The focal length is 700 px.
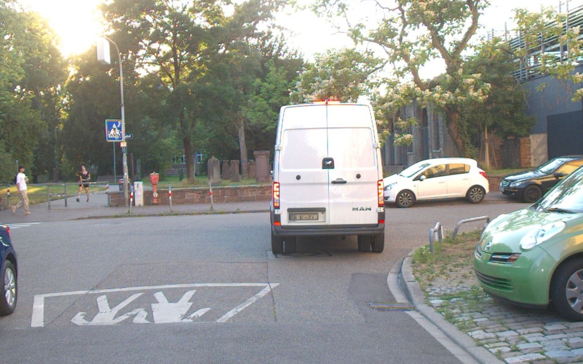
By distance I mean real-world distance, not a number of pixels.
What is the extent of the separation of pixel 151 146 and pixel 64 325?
64.4m

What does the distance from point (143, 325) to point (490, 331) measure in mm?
3463

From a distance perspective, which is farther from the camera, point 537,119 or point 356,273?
point 537,119

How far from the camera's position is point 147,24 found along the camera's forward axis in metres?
43.0

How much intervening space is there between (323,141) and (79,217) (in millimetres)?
16779

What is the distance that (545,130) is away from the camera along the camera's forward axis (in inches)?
1640

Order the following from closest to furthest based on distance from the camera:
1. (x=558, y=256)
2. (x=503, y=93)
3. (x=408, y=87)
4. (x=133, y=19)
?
(x=558, y=256) → (x=408, y=87) → (x=503, y=93) → (x=133, y=19)

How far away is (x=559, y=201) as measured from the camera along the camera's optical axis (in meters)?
7.86

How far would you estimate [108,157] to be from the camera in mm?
68905

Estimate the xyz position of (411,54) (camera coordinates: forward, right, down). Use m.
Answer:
(25.90, 4.42, -4.48)

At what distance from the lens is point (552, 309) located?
6773mm

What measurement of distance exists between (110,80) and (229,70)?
745 cm

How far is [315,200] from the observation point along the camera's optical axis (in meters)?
11.7

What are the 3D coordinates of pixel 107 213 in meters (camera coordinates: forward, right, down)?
(26.61, -7.03, 1.16)

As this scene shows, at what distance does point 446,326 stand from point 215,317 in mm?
2385

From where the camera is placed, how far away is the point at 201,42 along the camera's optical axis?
42820 mm

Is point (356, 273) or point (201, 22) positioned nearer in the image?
point (356, 273)

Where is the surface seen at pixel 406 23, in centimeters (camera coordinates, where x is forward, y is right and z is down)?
(2663, 435, -573)

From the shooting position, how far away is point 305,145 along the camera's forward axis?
1179 cm

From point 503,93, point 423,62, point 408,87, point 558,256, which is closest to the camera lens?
point 558,256

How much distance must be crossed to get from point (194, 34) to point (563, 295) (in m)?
38.7

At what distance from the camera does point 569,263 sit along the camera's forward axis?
7031 millimetres

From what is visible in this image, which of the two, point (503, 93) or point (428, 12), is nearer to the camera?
point (428, 12)
